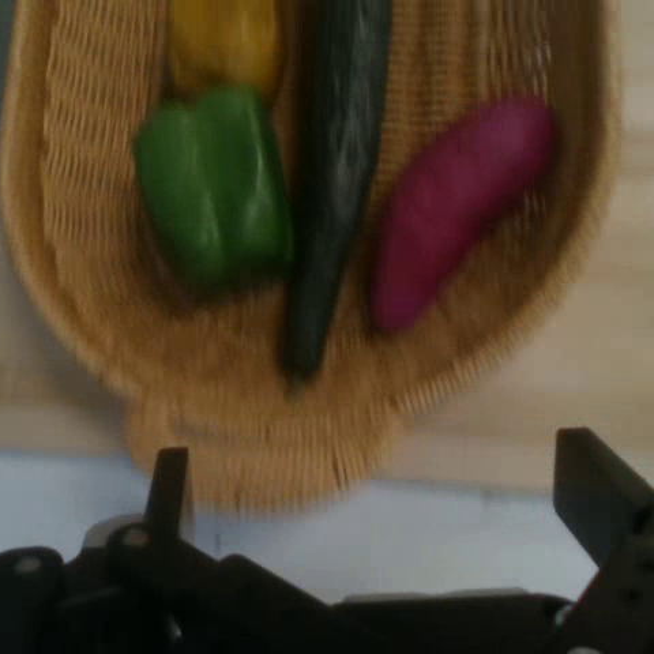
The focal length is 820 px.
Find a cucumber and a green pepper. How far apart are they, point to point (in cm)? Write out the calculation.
Cucumber: at (349, 87), depth ≈ 37.0 cm
Green pepper: at (210, 176), depth ≈ 36.1 cm
Offset across the image ≈ 7.4 cm
Depth offset = 37.0 − 36.1 = 0.9 cm
Distance = √(offset across the image² + depth offset²) = √(7.4² + 0.9²) = 7.5 cm
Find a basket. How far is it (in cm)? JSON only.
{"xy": [446, 41], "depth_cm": 40.4}
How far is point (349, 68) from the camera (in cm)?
37.1
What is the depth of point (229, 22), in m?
0.379
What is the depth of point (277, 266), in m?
0.371
